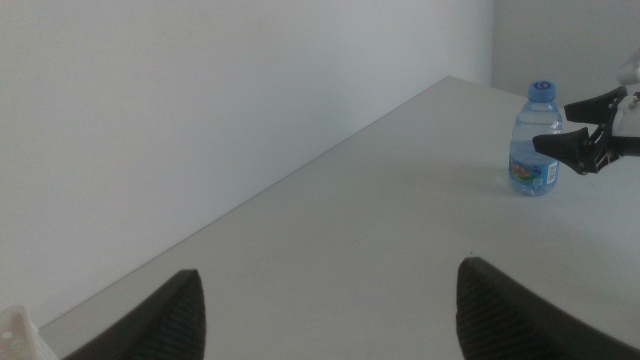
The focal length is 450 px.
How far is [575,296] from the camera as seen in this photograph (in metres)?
0.511

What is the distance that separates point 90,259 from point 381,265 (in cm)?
41.2

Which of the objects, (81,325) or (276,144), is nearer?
(81,325)

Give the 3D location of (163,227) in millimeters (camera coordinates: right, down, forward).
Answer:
(-247, 70, 696)

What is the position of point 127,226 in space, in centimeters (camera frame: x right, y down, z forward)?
(-28.6, 6.5, 66.0)

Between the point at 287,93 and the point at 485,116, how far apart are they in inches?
14.17

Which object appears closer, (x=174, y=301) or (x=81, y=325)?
(x=174, y=301)

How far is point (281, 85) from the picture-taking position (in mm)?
710

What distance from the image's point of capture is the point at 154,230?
68.9 cm

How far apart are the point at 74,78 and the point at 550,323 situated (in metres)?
0.579

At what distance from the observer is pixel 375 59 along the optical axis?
0.807 m

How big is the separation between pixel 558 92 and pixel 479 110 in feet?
0.883

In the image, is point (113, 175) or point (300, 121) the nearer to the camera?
point (113, 175)

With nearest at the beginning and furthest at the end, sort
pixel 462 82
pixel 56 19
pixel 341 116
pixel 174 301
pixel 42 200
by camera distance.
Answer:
pixel 174 301, pixel 56 19, pixel 42 200, pixel 341 116, pixel 462 82

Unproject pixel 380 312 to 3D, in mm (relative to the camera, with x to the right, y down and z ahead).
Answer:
(67, 159, 549)

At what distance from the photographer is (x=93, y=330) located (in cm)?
63.0

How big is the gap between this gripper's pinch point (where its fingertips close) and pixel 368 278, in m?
0.487

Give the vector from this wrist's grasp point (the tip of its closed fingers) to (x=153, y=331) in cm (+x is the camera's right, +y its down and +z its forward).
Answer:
(-3.6, 0.0, -3.3)

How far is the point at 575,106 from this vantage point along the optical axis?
57.4cm

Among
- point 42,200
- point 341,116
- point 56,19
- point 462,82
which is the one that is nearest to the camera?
point 56,19

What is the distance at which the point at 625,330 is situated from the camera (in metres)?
0.469

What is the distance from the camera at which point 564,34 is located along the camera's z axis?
0.894 metres

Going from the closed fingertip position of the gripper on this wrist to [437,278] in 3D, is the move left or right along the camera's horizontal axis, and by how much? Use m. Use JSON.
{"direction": "right", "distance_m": 0.138}

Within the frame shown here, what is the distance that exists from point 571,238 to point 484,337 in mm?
546

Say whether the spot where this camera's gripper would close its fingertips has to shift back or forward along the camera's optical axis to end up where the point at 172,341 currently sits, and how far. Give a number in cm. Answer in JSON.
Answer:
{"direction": "back", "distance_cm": 2.5}

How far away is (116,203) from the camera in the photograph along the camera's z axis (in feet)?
2.076

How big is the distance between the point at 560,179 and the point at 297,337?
432mm
